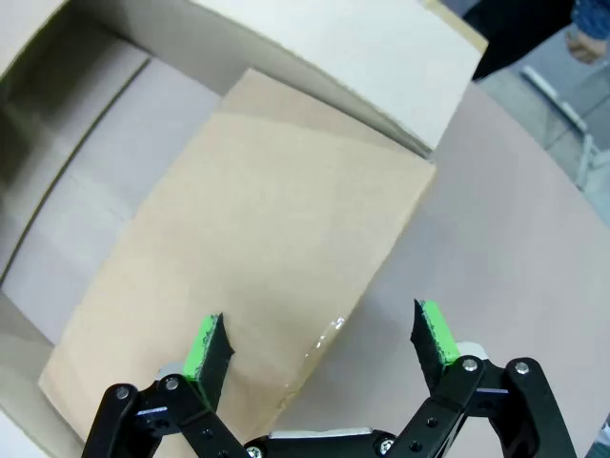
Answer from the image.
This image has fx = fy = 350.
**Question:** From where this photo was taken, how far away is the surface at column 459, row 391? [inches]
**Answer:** roughly 3.3 inches

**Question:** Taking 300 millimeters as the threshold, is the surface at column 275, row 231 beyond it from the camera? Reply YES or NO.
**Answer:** NO

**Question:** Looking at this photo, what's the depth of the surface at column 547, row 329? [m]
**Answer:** roughly 0.275 meters

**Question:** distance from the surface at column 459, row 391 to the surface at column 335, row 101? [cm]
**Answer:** roughly 14.9 centimeters

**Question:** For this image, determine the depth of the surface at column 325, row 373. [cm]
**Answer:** roughly 24.8 centimeters

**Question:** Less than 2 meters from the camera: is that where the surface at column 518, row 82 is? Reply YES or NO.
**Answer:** YES

